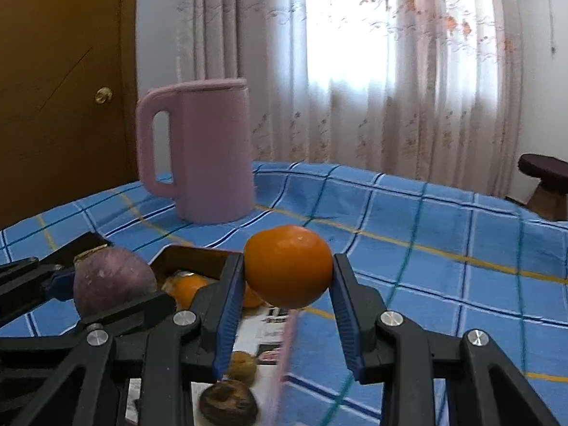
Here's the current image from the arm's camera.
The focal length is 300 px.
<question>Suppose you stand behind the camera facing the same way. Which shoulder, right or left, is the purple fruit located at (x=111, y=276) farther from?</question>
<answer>right</answer>
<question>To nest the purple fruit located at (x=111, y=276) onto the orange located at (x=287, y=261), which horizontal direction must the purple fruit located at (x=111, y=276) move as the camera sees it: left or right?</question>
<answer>right</answer>
